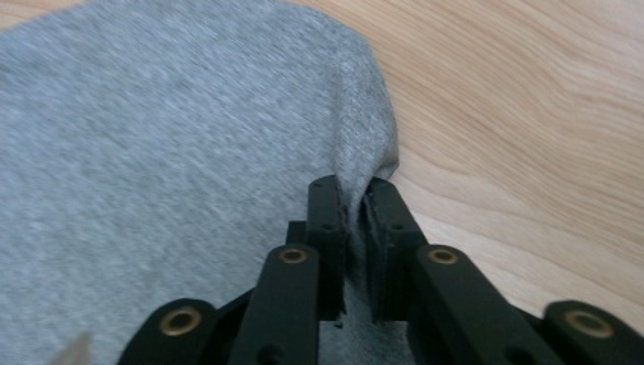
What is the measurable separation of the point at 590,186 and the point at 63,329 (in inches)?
7.33

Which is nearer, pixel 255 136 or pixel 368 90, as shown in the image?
pixel 368 90

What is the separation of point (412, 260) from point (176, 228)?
82 millimetres

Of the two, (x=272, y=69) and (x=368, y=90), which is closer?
(x=368, y=90)

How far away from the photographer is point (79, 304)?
111mm

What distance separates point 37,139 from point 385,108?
5.20 inches

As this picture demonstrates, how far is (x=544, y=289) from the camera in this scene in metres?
0.108

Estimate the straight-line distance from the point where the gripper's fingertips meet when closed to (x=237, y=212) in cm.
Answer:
3.8

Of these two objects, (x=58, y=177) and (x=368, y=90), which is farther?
(x=58, y=177)

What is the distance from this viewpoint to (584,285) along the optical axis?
108mm

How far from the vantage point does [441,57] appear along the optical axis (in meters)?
0.128

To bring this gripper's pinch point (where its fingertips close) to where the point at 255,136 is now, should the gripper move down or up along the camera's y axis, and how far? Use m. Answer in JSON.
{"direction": "up", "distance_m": 0.023}

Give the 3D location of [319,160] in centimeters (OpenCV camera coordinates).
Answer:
(-0.1, -0.7, 10.9)

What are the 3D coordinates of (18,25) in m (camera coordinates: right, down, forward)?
(-0.123, -0.064, 0.134)

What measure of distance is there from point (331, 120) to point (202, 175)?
50mm

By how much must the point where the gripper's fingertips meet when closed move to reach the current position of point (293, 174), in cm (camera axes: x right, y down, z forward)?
(-1.8, -0.9, 0.3)

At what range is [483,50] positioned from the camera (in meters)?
0.128

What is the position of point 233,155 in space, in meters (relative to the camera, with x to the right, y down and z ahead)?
(-0.032, -0.009, 0.119)

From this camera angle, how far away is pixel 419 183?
119 millimetres

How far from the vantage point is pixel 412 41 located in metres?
0.130

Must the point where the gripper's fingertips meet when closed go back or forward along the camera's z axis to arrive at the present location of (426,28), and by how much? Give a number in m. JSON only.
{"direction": "forward", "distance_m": 0.019}

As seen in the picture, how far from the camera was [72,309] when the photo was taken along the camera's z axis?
111 mm

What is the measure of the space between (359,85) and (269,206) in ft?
0.162

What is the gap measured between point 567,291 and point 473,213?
0.125 ft

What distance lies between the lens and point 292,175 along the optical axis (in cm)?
11.5
